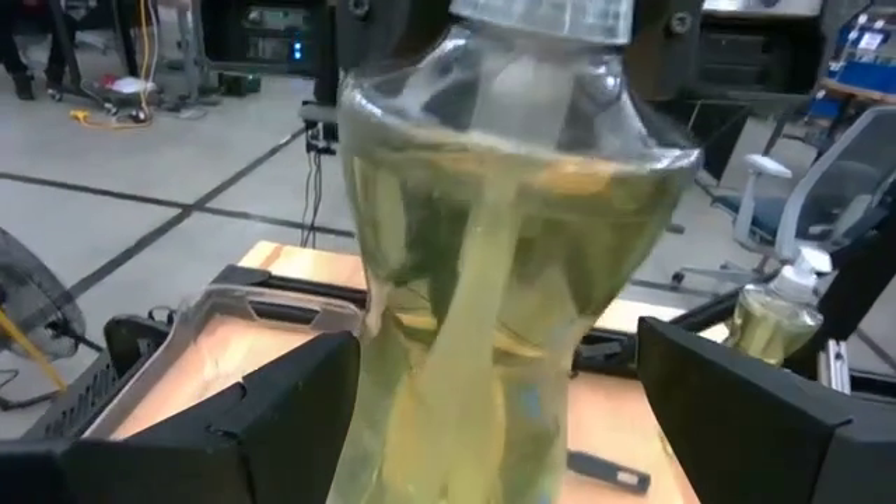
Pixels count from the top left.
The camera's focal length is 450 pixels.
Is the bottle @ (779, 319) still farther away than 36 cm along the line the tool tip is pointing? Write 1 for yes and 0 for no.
0

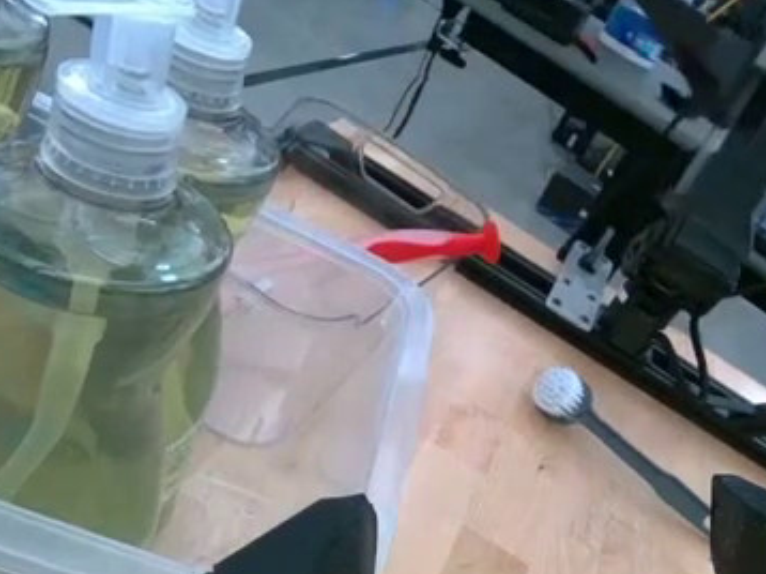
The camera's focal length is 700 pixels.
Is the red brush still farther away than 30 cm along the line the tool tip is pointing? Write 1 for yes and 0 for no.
1

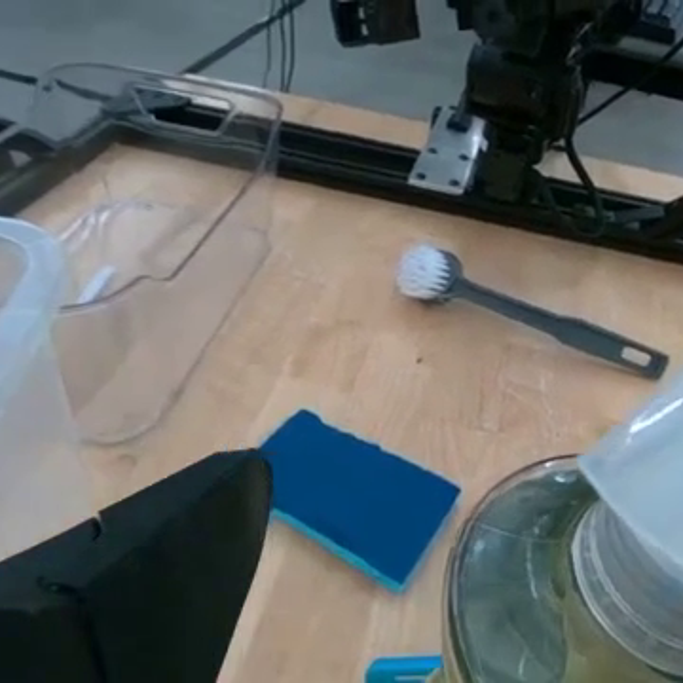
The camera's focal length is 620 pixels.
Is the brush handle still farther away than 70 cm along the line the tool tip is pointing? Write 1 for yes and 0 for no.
0

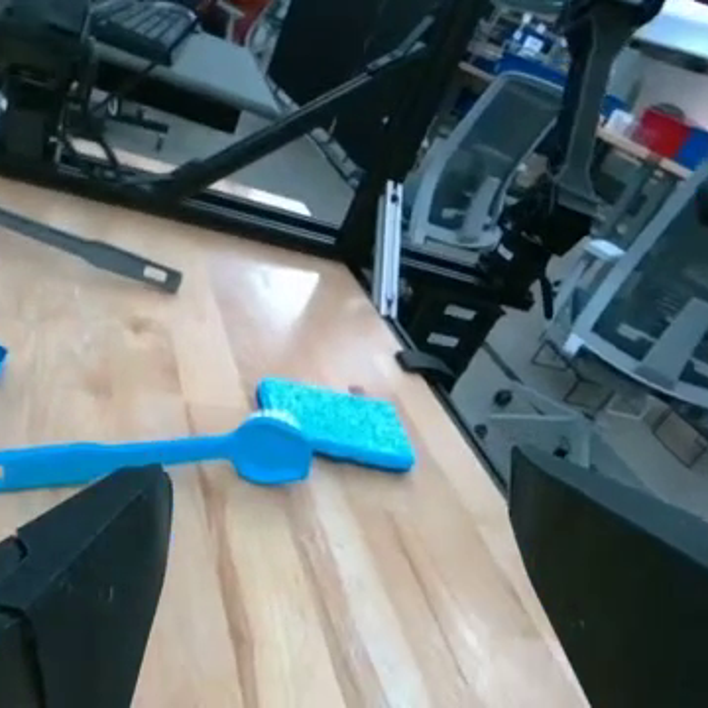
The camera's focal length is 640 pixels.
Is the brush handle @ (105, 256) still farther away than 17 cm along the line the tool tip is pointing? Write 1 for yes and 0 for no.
1

